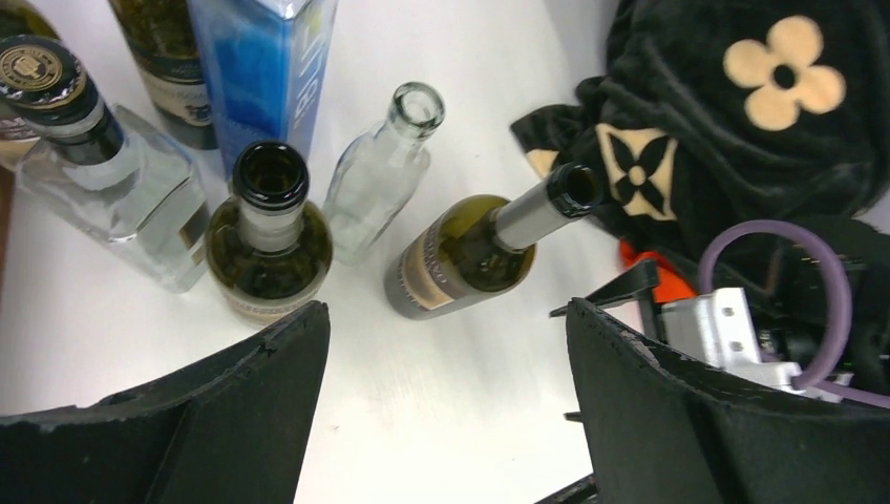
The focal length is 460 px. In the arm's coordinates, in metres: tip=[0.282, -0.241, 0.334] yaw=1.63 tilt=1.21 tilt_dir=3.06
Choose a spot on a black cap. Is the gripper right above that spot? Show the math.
Black cap: pixel (44, 76)
Where the gripper would land: (329, 366)
Offset right in the picture ~ -0.140 m
Offset up in the picture ~ 0.084 m
Picture right, in the arm's axes = (cos(yaw), sin(yaw)) = (cos(1.63), sin(1.63)) = (-0.059, 0.998)
Picture up, in the arm's axes = (-sin(yaw), cos(yaw)) = (-0.998, -0.059)
Move = offset right * picture right + offset up * picture up = -0.140 * (-0.059, 0.998) + 0.084 * (-0.998, -0.059) = (-0.076, -0.145) m
Goal = tip + move = (0.282, -0.241) + (-0.076, -0.145) = (0.206, -0.386) m
Length of the move = sqrt((-0.076)**2 + (-0.145)**2) = 0.164 m
Lined up (within 0.02 m)? 0.164 >= 0.02, so no
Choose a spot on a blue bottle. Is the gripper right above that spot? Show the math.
Blue bottle: pixel (257, 63)
Where the gripper would land: (329, 366)
Offset right in the picture ~ -0.077 m
Offset up in the picture ~ 0.151 m
Picture right, in the arm's axes = (cos(yaw), sin(yaw)) = (cos(1.63), sin(1.63)) = (-0.059, 0.998)
Picture up, in the arm's axes = (-sin(yaw), cos(yaw)) = (-0.998, -0.059)
Move = offset right * picture right + offset up * picture up = -0.077 * (-0.059, 0.998) + 0.151 * (-0.998, -0.059) = (-0.146, -0.086) m
Goal = tip + move = (0.282, -0.241) + (-0.146, -0.086) = (0.136, -0.327) m
Length of the move = sqrt((-0.146)**2 + (-0.086)**2) = 0.169 m
Lined up (within 0.02 m)? 0.169 >= 0.02, so no
